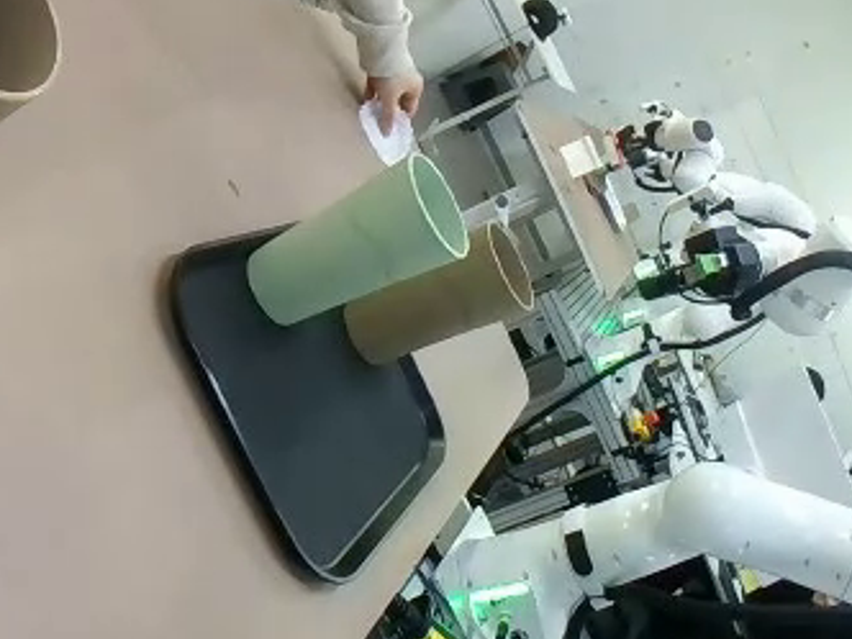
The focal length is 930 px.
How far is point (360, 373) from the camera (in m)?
0.829
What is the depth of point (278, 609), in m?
0.582
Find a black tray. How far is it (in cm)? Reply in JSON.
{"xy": [337, 440], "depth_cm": 74.4}
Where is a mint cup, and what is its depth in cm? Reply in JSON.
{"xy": [393, 229], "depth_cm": 64.7}
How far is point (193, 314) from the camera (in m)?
0.622
